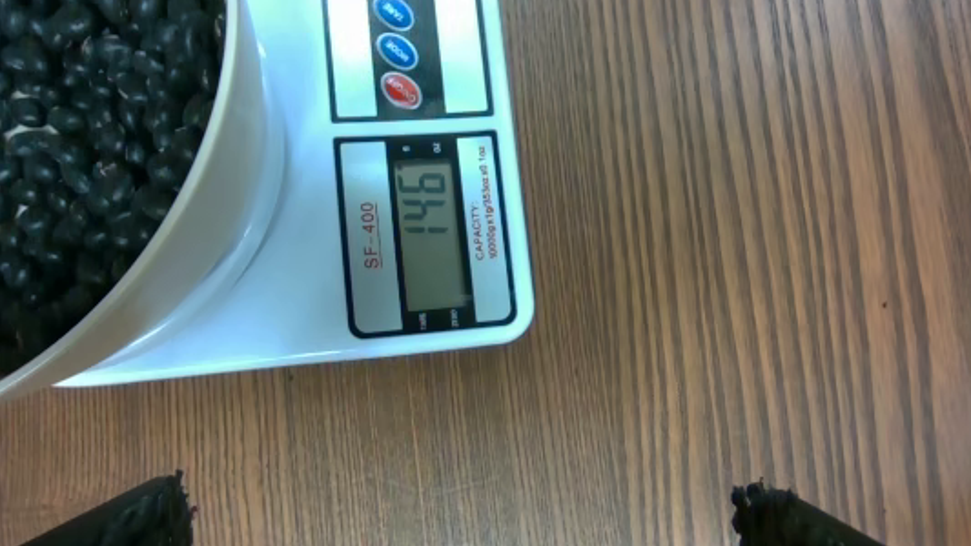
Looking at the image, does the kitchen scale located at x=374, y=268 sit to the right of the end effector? nope
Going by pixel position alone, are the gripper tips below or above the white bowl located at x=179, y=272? below
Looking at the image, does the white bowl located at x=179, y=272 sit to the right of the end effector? nope
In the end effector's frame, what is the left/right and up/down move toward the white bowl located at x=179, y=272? 66 millimetres to the left; 21 millimetres up
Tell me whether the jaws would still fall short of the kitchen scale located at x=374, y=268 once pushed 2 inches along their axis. yep
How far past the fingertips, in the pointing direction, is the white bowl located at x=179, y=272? 49 millimetres
